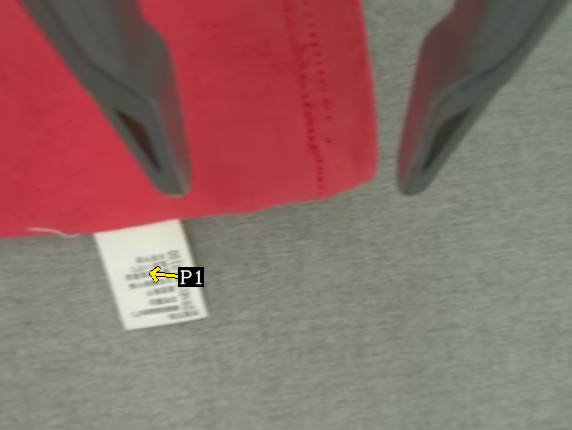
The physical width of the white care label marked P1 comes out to 2.3 centimetres.
